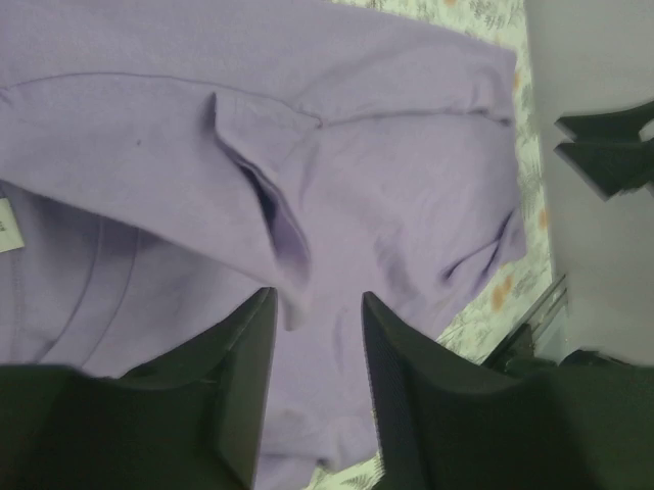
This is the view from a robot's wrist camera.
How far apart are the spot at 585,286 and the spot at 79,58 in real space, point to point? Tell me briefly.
Best guess: 33.1 inches.
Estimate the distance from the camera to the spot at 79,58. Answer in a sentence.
It's 8.4 inches away.
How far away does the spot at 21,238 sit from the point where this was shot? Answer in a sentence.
It's about 7.7 inches away.
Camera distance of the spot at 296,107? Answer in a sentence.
It's about 12.4 inches away.
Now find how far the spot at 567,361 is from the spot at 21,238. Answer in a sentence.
It comes to 23.3 inches.
